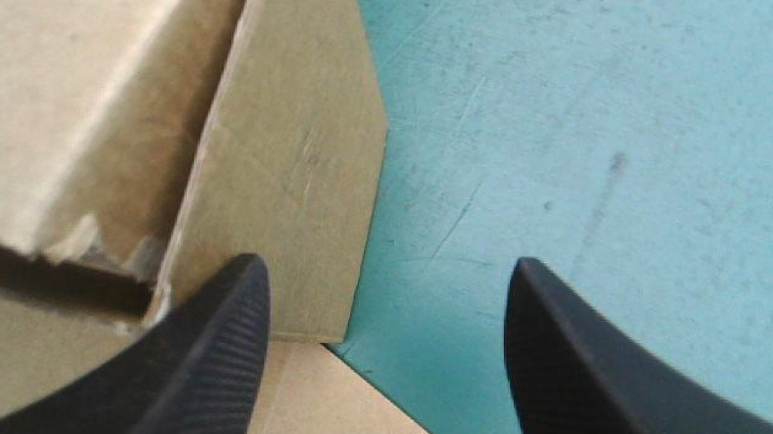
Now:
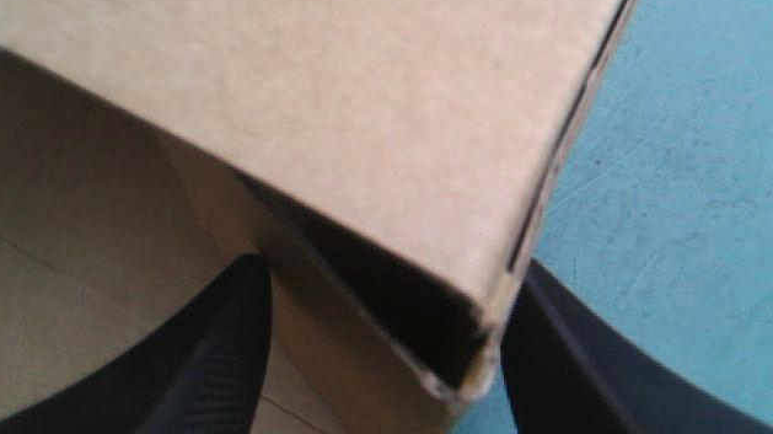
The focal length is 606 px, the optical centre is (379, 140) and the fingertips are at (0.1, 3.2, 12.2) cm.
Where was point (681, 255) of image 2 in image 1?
[504, 73]
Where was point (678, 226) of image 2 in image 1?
[501, 48]
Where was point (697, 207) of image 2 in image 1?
[516, 27]
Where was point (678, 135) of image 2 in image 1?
out of view
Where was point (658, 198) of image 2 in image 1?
[482, 26]
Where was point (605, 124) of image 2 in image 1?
out of view
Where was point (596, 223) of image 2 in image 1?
[430, 61]
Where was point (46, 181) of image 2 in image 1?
out of view
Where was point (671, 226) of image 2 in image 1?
[494, 50]
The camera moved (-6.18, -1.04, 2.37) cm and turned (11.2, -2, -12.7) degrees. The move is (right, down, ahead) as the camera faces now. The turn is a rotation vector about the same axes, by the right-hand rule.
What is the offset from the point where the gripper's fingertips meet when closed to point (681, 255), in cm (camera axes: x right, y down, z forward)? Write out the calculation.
Same point in image 1: (504, 73)
Lens distortion: small
Corrected for the turn = (504, 73) rotated by (-11.2, 2, 12.7) degrees = (525, 223)
Disparity in x = 525 − 681 = -156 px
Pixels from centre = 525 − 379 = 146 px
Depth = (focal length × move right − pixels from centre × move ahead) / disparity = (606 × (-6.18) − 146 × 2.37) / (-156) = (-3745.08 − 346.02) / (-156) = -4091.1 / (-156) = 26.2 cm
Right of the camera = (x − centre x) × depth / focal length = (681 − 379) × 26.2 / 606 = 13.1 cm
Down from the camera = (y − centre y) × depth / focal length = (255 − 140) × 26.2 / 606 = 5.0 cm
From the fingertips = (right, down, depth) − fingertips = (13.1, 5.0, 26.2) − (0.1, 3.2, 12.2) = (13.0, 1.8, 14.0) cm
Between the fingers? no
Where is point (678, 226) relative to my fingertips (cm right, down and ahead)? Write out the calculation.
Same point in image 1: (501, 48)
Lens distortion: small
Corrected for the turn = (501, 48) rotated by (-11.2, 2, 12.7) degrees = (526, 197)
Disparity in x = 526 − 678 = -152 px
Pixels from centre = 526 − 379 = 147 px
Depth = (focal length × move right − pixels from centre × move ahead) / disparity = (606 × (-6.18) − 147 × 2.37) / (-152) = (-3745.08 − 348.39) / (-152) = -4093.47 / (-152) = 26.9 cm
Right of the camera = (x − centre x) × depth / focal length = (678 − 379) × 26.9 / 606 = 13.3 cm
Down from the camera = (y − centre y) × depth / focal length = (226 − 140) × 26.9 / 606 = 3.8 cm
From the fingertips = (right, down, depth) − fingertips = (13.3, 3.8, 26.9) − (0.1, 3.2, 12.2) = (13.2, 0.6, 14.7) cm
Between the fingers? no
